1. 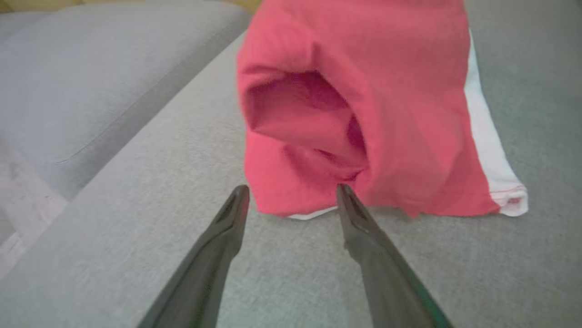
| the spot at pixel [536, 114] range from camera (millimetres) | 183 |
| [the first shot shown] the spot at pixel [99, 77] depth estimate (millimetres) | 403 |
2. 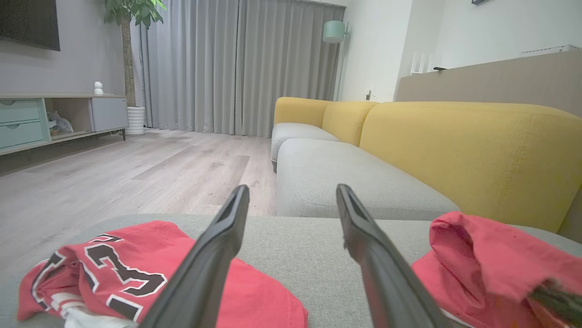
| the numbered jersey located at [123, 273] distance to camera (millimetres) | 209 |
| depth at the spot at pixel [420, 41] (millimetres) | 1699 |
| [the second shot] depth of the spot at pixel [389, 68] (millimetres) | 1903 |
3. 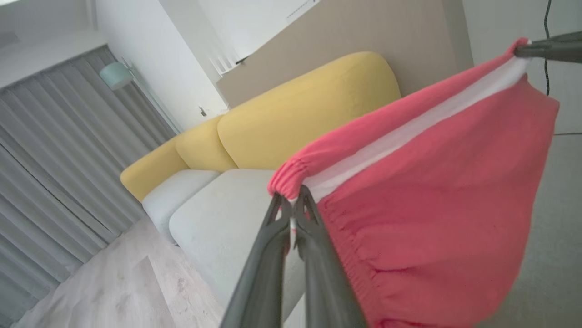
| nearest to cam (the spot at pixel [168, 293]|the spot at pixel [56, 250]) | spot at pixel [168, 293] |
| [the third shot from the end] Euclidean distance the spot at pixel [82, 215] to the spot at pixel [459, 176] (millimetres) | 329 |
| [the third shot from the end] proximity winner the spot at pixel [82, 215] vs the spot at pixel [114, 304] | spot at pixel [114, 304] |
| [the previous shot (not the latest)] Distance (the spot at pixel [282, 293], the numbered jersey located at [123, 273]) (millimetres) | 158 |
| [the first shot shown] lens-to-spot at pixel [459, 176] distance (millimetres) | 150 |
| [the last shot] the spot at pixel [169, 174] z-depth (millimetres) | 2455 |
